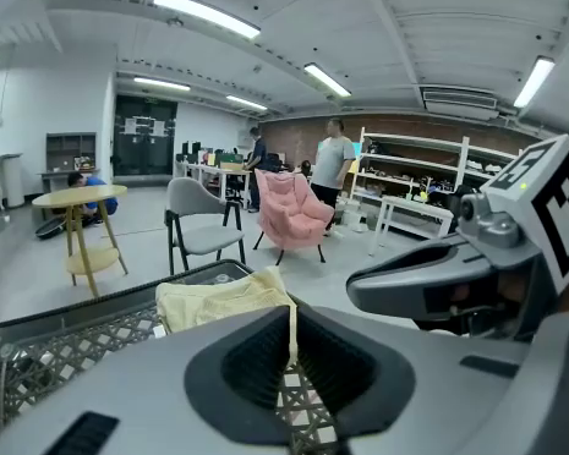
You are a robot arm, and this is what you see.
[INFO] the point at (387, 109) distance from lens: 353 centimeters
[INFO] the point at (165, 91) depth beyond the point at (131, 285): 254 centimeters
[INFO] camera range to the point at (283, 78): 346 centimeters
